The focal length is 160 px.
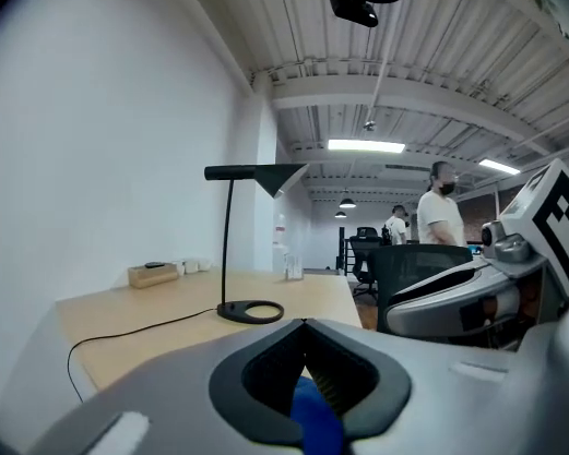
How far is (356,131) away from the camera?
9.588ft

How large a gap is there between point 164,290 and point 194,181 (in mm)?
829

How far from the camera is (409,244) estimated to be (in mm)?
614

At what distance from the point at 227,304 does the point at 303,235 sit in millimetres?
4425

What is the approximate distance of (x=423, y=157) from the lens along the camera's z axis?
3.237m

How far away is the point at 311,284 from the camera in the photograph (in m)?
0.843

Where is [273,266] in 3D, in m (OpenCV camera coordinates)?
(-0.151, 0.527, 2.172)

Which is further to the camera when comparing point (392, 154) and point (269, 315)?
point (392, 154)

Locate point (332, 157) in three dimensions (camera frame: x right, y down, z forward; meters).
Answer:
(1.134, -1.716, 3.774)

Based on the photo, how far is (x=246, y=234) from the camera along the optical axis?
5.079 feet

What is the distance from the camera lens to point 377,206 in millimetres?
4731

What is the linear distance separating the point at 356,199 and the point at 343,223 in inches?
34.47

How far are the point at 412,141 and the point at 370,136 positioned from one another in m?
1.001

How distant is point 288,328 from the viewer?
0.089 meters

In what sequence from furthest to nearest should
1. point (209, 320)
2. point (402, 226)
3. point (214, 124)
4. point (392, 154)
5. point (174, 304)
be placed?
point (392, 154), point (402, 226), point (214, 124), point (174, 304), point (209, 320)

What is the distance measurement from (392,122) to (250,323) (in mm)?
3661

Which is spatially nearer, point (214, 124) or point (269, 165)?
point (269, 165)

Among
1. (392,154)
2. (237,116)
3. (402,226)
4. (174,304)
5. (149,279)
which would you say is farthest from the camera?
(392,154)

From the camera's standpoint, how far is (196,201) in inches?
46.81

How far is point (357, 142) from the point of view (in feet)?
7.566

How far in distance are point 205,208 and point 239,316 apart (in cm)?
107.8

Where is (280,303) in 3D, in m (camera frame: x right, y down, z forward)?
(-0.020, 0.291, 0.587)

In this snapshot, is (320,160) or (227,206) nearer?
(227,206)
